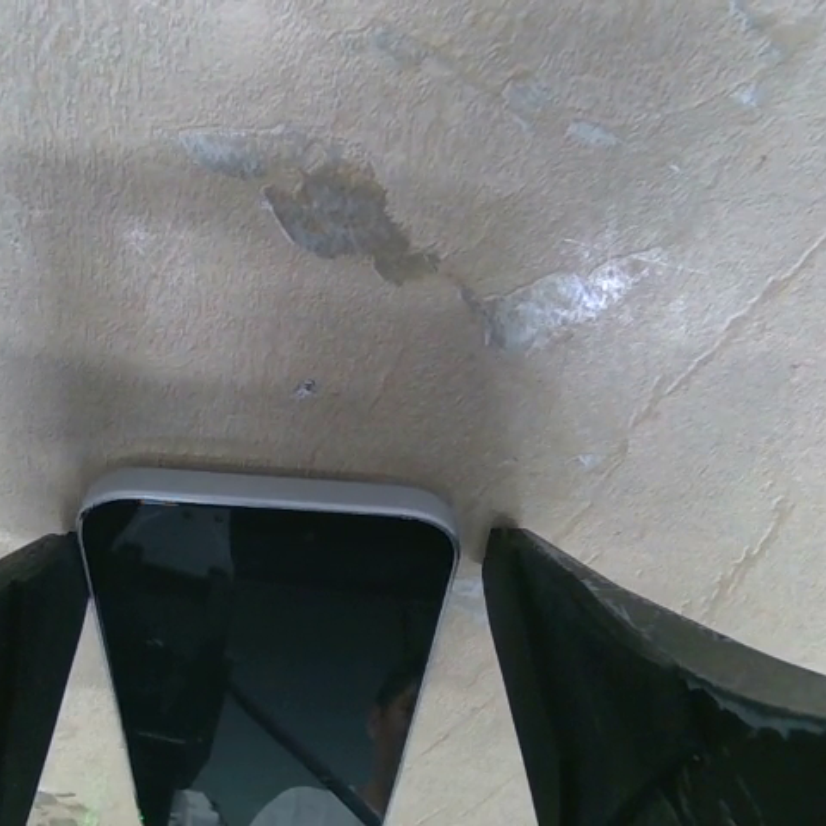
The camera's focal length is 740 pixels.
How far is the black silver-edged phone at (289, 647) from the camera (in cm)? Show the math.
Physical size ~ 6.9 cm
Edge pixels: (105, 647), (431, 647)
Size in the image = 431 - 105 = 326 px
Depth = focal length * physical size / size in the image = 740 * 6.9 / 326 = 15.7 cm
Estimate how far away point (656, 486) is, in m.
0.14
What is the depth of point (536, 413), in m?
0.13
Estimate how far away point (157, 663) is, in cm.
16.1
